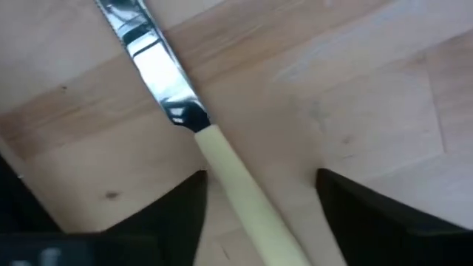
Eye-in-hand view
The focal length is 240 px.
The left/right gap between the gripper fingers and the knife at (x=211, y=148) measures 2.1 cm to the left.
